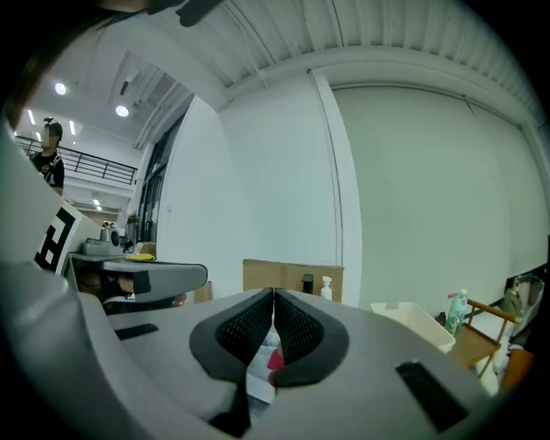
measured depth of the spot at (260, 210) - 839 mm
measured depth of the spot at (334, 237) - 639 mm
measured depth of the spot at (346, 129) - 828 mm
measured depth of the spot at (355, 188) - 596 mm
measured depth of the spot at (314, 173) - 724 mm
